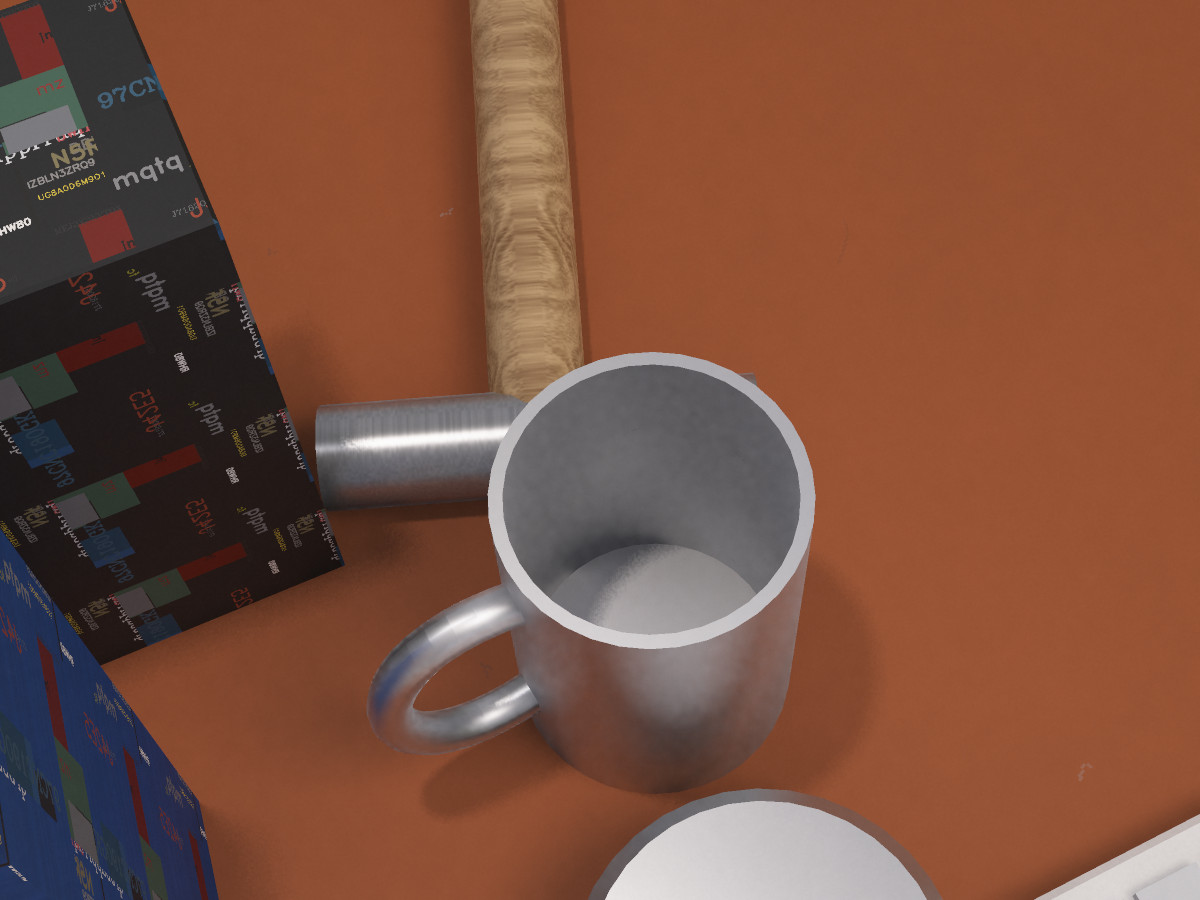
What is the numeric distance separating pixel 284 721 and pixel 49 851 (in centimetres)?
18.1

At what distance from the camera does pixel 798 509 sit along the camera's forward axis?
41.4 centimetres

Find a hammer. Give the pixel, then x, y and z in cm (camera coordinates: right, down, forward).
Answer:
[515, 286], at (-2.2, -4.2, 51.6)

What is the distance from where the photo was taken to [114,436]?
412 mm

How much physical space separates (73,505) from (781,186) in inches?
8.80

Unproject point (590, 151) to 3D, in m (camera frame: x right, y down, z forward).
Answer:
(-0.003, -0.084, 0.564)

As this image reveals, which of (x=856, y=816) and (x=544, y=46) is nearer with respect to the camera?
(x=856, y=816)

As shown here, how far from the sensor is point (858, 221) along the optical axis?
551mm

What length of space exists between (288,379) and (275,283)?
0.03 m

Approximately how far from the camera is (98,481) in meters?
0.42

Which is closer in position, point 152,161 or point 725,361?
point 152,161

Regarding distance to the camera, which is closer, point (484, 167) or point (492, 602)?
point (492, 602)

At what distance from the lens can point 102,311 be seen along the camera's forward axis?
37.4cm

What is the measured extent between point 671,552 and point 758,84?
0.15m

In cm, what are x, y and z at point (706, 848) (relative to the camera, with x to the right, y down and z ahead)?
(2.3, 8.7, 43.9)

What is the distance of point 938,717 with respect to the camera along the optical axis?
0.49 m

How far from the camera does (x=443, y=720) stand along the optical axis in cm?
45.5

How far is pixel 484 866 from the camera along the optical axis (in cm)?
47.5
